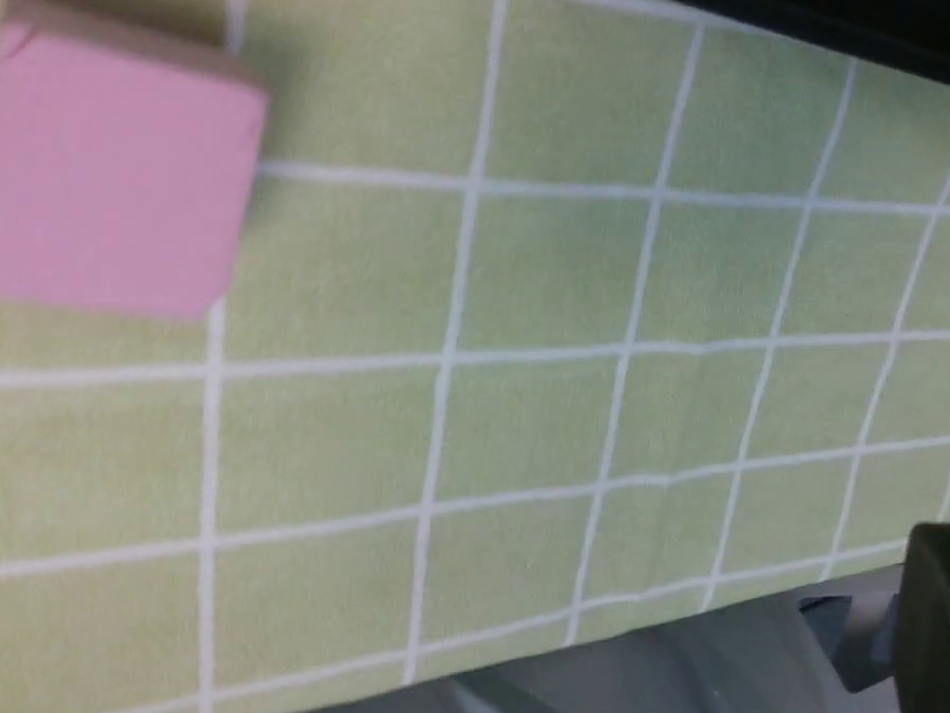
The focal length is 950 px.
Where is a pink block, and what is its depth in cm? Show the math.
Pixel: (107, 166)
Edge pixels: (90, 308), (140, 27)
Apparent size = √((140 - 90)² + (308 - 27)²) = 285 px
Real size ≈ 4.6 cm
Distance = focal length · real size / apparent size = 950 · 4.6 / 285 = 15.3 cm
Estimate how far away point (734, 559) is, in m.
0.298
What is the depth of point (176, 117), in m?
0.149
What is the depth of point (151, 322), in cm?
18.3
